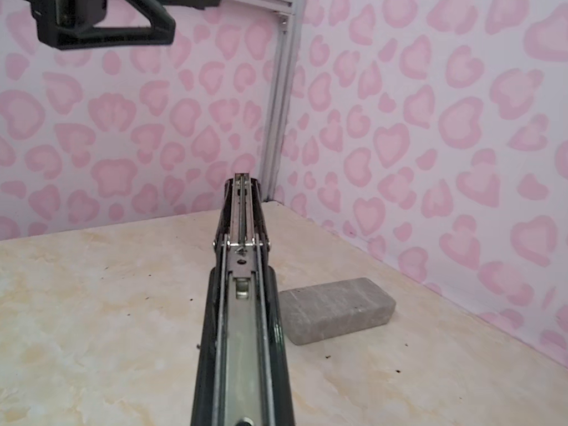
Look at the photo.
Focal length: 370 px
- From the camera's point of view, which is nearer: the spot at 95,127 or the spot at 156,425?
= spot at 156,425
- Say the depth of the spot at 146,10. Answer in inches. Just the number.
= 9.0
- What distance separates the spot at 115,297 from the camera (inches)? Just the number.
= 18.1
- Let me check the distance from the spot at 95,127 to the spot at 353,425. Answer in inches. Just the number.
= 24.1
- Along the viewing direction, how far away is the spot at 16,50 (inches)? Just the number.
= 21.6
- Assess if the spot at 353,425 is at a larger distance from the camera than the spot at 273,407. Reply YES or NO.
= YES
